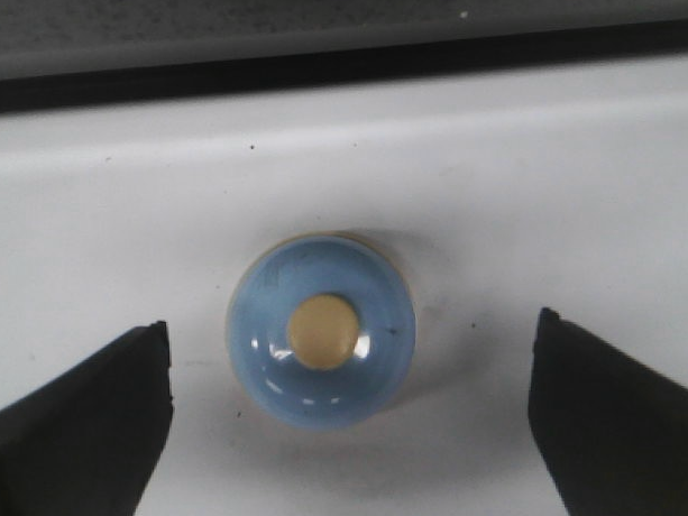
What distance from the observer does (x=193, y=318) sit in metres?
0.197

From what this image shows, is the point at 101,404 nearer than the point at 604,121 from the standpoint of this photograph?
Yes

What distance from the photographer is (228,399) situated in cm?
19.5

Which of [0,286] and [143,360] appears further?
[0,286]

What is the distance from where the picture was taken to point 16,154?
0.201 m

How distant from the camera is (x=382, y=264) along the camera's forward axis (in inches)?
6.64

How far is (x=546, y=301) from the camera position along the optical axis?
0.665 feet

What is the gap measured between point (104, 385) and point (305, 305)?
2.95 inches

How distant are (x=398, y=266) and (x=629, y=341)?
8.8 centimetres

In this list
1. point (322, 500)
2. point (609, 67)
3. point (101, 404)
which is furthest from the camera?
point (609, 67)

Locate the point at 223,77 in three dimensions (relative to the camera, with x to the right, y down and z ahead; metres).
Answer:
(-0.046, -0.068, 0.207)

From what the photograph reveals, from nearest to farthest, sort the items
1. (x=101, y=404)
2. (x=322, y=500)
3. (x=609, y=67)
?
(x=101, y=404) → (x=322, y=500) → (x=609, y=67)

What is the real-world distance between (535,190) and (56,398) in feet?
0.580

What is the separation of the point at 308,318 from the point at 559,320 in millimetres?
73

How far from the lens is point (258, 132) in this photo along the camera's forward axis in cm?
20.6

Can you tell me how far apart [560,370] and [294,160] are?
0.133m

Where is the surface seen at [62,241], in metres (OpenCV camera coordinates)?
(-0.100, -0.006, 0.198)

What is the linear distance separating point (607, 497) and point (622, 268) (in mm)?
140

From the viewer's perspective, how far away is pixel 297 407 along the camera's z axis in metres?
0.159

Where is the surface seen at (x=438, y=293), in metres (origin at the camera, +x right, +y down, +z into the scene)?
(0.035, 0.013, 0.202)

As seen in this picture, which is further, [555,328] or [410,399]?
[410,399]

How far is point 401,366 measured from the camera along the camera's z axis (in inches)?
6.41

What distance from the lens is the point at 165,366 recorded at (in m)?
0.109
